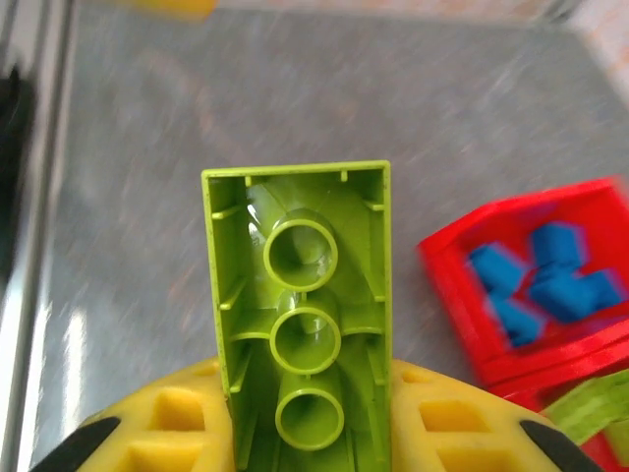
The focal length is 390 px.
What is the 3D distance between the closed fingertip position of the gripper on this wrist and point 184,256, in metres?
0.242

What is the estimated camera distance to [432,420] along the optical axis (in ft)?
0.224

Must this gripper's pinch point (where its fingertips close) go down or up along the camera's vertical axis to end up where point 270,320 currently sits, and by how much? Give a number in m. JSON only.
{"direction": "up", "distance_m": 0.017}

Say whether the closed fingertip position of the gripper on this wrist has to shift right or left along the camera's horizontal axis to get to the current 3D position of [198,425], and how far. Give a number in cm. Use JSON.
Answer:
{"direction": "left", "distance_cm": 2.2}

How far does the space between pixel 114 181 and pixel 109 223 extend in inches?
1.62

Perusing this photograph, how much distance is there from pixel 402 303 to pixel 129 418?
28.6cm

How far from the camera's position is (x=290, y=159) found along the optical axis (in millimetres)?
373

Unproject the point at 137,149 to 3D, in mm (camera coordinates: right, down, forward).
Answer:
(-163, -74, 344)

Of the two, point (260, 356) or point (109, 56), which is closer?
point (260, 356)

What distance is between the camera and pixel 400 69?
18.38 inches

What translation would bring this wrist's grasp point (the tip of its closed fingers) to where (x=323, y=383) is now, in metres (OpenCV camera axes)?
(0.001, -0.007, -0.020)

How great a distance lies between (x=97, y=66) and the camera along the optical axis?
0.377m

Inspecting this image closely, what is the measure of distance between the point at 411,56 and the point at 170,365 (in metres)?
0.441

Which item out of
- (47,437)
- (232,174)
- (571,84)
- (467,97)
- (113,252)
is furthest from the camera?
(571,84)

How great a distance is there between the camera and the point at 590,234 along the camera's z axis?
352 millimetres

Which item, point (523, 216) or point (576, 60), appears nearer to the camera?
point (523, 216)

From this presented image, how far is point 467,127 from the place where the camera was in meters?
0.444

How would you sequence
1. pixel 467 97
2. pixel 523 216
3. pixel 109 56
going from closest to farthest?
1. pixel 523 216
2. pixel 109 56
3. pixel 467 97

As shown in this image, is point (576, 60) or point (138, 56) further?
point (576, 60)

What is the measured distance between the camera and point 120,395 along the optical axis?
0.257 meters

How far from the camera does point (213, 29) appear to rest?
0.434 metres

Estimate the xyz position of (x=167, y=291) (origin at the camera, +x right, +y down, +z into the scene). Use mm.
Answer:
(-116, 45, 294)

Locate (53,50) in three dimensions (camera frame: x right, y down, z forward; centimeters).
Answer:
(-26.0, -17.9, 37.3)

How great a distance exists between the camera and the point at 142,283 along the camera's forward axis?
0.961 feet

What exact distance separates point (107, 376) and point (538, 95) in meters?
0.567

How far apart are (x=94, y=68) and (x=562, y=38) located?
637mm

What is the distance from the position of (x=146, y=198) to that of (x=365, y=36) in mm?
337
